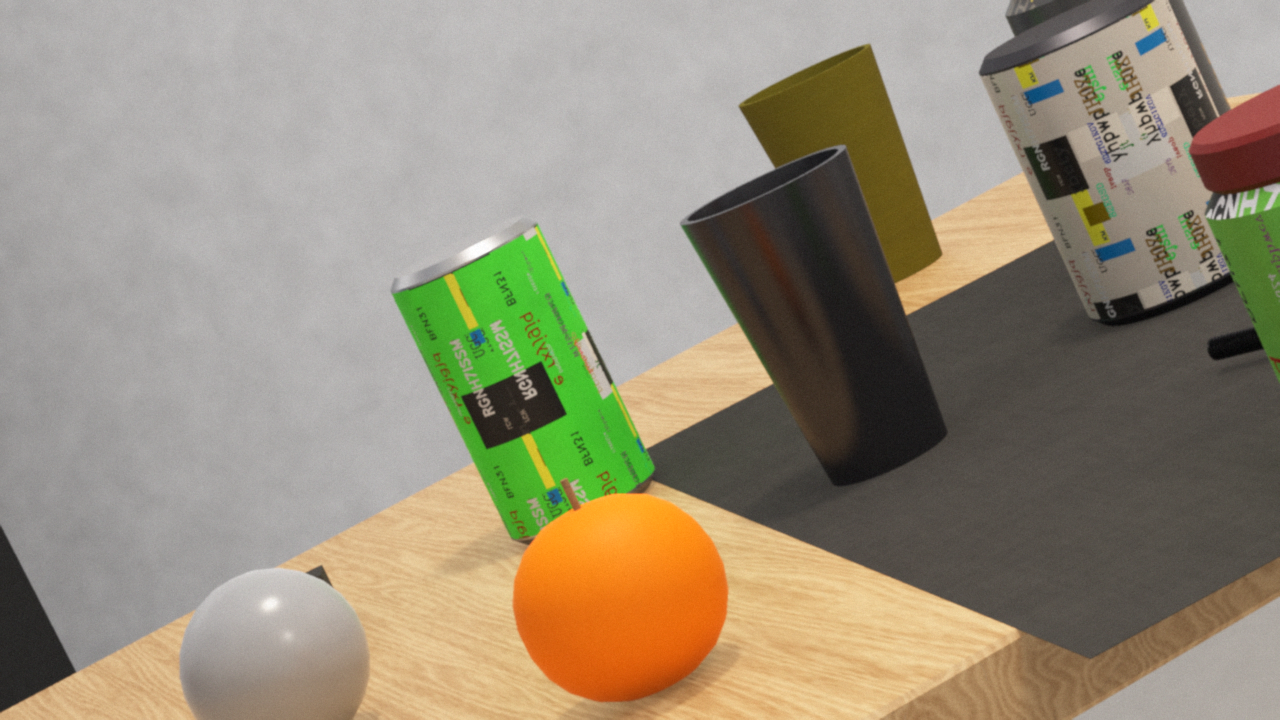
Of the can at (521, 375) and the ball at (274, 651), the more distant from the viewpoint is the can.
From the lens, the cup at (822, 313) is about 108 cm away.
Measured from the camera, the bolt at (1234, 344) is 100 cm away.
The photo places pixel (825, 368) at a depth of 109 cm.
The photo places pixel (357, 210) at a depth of 372 cm.
